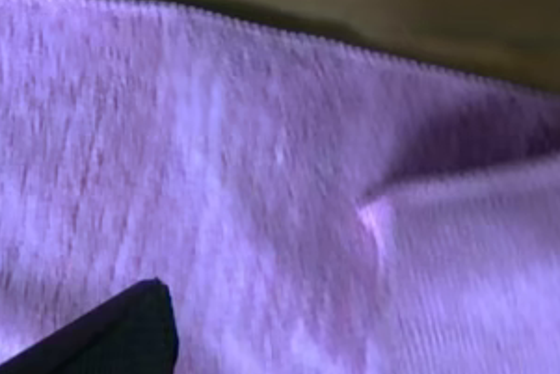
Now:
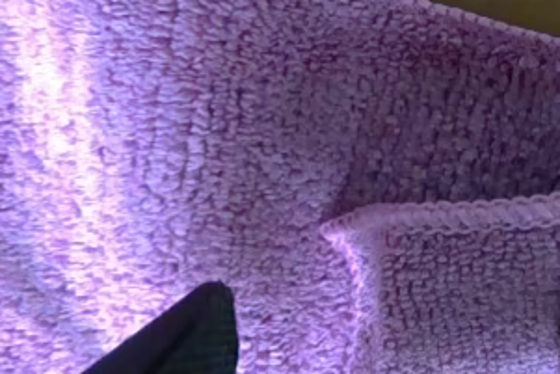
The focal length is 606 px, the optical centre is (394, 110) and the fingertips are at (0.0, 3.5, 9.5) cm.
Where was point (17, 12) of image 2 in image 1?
[179, 80]
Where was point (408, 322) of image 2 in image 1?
[410, 257]
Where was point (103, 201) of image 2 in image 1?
[223, 193]
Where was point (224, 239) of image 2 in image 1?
[297, 218]
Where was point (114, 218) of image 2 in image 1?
[230, 205]
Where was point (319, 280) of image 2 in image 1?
[354, 244]
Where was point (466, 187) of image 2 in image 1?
[444, 174]
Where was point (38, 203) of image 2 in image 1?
[182, 198]
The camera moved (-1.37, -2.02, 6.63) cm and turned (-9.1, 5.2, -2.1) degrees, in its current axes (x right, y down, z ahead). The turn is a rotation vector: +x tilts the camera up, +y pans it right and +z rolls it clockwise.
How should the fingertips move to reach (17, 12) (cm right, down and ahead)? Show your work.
In image 1: (179, 80)
Lens distortion: small
Corrected for the turn = (179, 80) rotated by (9.1, -5.2, 2.1) degrees = (112, -31)
Shift in x = 112 - 17 = 95 px
Pixels from centre = 112 - 394 = -282 px
Depth = (focal length * move right - pixels from centre * move ahead) / shift = (606 * (-1.37) - (-282) * 6.63) / 95 = (-830.22 - (-1869.66)) / 95 = 1039.44 / 95 = 10.9 cm
Right of the camera = (x - centre x) * depth / focal length = (17 - 394) * 10.9 / 606 = -6.8 cm
Down from the camera = (y - centre y) * depth / focal length = (12 - 110) * 10.9 / 606 = -1.8 cm
Offset = (right, down, depth) - fingertips = (-6.8, -1.8, 10.9) - (0.0, 3.5, 9.5) = (-6.8, -5.3, 1.4) cm
Would the fingertips close on that exact spot? no
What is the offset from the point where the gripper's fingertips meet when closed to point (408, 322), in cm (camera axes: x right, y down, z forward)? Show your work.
In image 1: (410, 257)
Lens distortion: small
Corrected for the turn = (410, 257) rotated by (9.1, -5.2, 2.1) degrees = (352, 158)
Shift in y = 158 - 322 = -164 px
Pixels from centre = 158 - 110 = 48 px
Depth = (focal length * move down - pixels from centre * move ahead) / shift = (606 * (-2.02) - 48 * 6.63) / (-164) = (-1224.12 - 318.24) / (-164) = -1542.36 / (-164) = 9.4 cm
Right of the camera = (x - centre x) * depth / focal length = (408 - 394) * 9.4 / 606 = 0.2 cm
Down from the camera = (y - centre y) * depth / focal length = (322 - 110) * 9.4 / 606 = 3.3 cm
Offset = (right, down, depth) - fingertips = (0.2, 3.3, 9.4) - (0.0, 3.5, 9.5) = (0.2, -0.2, -0.1) cm
Would the fingertips close on that exact spot? yes
